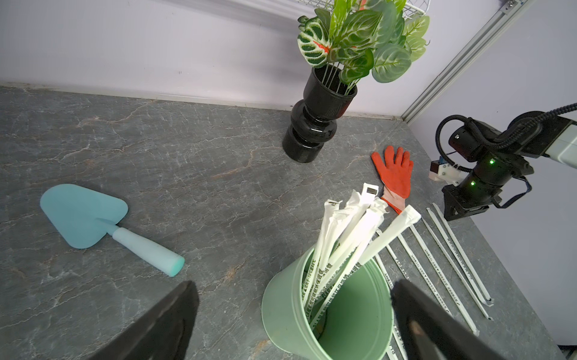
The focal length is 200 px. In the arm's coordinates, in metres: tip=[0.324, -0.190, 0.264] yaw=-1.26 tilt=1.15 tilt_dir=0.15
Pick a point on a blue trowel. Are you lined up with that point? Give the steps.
Blue trowel: at (84, 214)
Spot straight below the gripper: (230, 325)
Error right in the image ~ -0.223 m
Error up in the image ~ 0.116 m
Image right, in the arm's axes = (cos(yaw), sin(yaw)) = (cos(-1.26), sin(-1.26)) = (0.306, -0.952)
Image up, in the arm's axes = (-sin(yaw), cos(yaw)) = (0.952, 0.306)
Move = error right * image right + error up * image up = -0.223 * (0.306, -0.952) + 0.116 * (0.952, 0.306) = (0.042, 0.248) m
New position = tip + move = (0.324, -0.190) + (0.042, 0.248) = (0.366, 0.058) m
Distance to move = sqrt(0.042**2 + 0.248**2) = 0.252 m
Lined up (within 0.02 m)? 0.252 >= 0.02, so no
